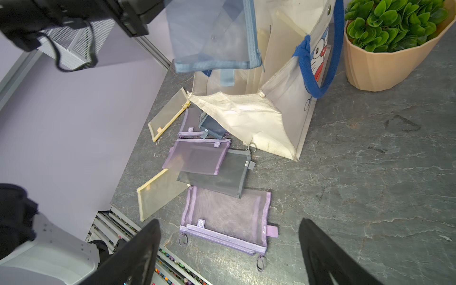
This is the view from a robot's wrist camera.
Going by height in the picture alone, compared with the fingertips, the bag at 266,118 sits higher.
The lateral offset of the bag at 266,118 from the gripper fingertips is 6.3 centimeters right.
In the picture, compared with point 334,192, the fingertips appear lower.
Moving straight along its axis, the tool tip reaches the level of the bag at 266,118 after 19.9 centimeters.
